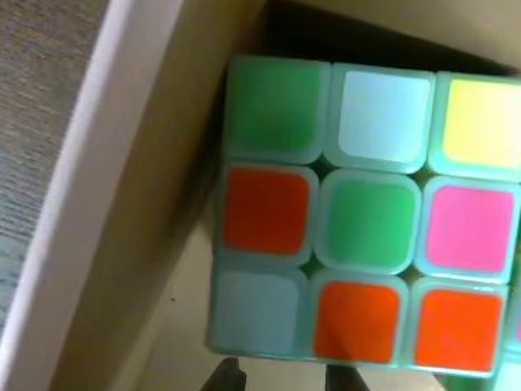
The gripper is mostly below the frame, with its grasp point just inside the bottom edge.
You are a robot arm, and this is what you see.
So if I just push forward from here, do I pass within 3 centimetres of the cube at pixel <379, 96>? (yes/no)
No.

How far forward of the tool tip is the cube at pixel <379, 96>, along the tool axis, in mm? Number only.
10

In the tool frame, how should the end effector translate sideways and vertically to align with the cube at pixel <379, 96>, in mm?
20 right / 58 up

